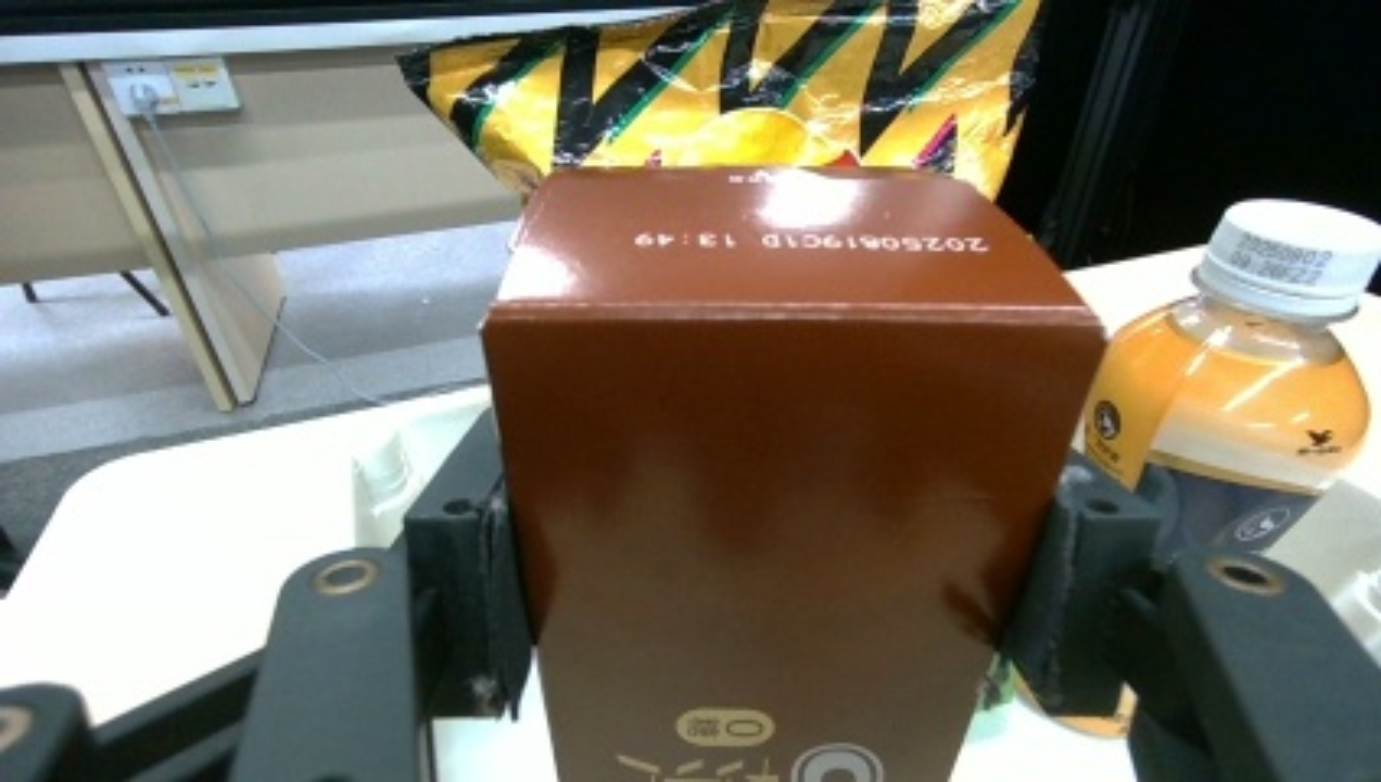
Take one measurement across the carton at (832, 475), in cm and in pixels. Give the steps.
Real size: about 5.5 cm
Endpoints: (509, 475), (1056, 475)
Size in the image = 1056 - 509 = 547 px
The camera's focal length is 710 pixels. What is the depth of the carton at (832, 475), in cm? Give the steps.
Depth = focal length * real size / size in the image = 710 * 5.5 / 547 = 7.1 cm
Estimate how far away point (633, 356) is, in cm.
6.3
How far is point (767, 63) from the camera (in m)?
0.191
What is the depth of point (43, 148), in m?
1.152
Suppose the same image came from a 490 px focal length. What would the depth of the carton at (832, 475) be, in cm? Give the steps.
Depth = focal length * real size / size in the image = 490 * 5.5 / 547 = 4.9 cm
